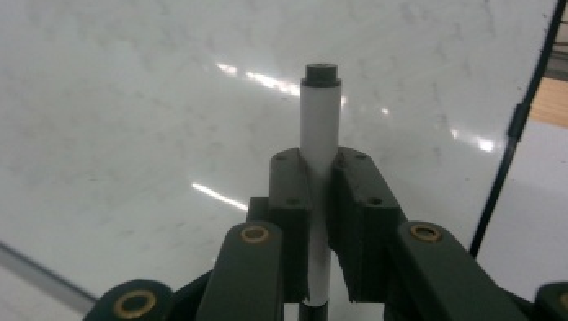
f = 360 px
**dist the surface at [377, 65] to the marker at [320, 116], in cm? Use a full sentence.**
A string stretched from the surface at [377, 65] to the marker at [320, 116] would measure 6.5 cm.

**What's the distance from my viewpoint to the surface at [443, 41], in cm? Use a full sentence.**
The distance from the camera to the surface at [443, 41] is 13.7 cm.

**Checking: how far is the marker at [320, 116] from my camera right now, in cm? Use a full sentence.**
The marker at [320, 116] is at a depth of 9.3 cm.

**Estimate the camera's range to the surface at [219, 114]. In cm, please. Use a full sentence.**
Seen from the camera, the surface at [219, 114] lies at a depth of 16.5 cm.

**Range to the surface at [53, 168], in cm? Use a full sentence.**
Relative to the camera, the surface at [53, 168] sits at a depth of 19.7 cm.

**ok so the surface at [444, 80] and the surface at [242, 230], which one is further away from the camera in this shot
Use a full sentence.**
From the camera's viewpoint, the farther of the surface at [444, 80] and the surface at [242, 230] is the surface at [444, 80].

**Range to the surface at [377, 65], in cm? Use a full sentence.**
Along the camera's viewing axis, the surface at [377, 65] is 14.4 cm out.

**What's the distance from my viewpoint to the surface at [343, 61], in cm? Use a full sentence.**
From the look of it, the surface at [343, 61] is 14.8 cm from the camera.

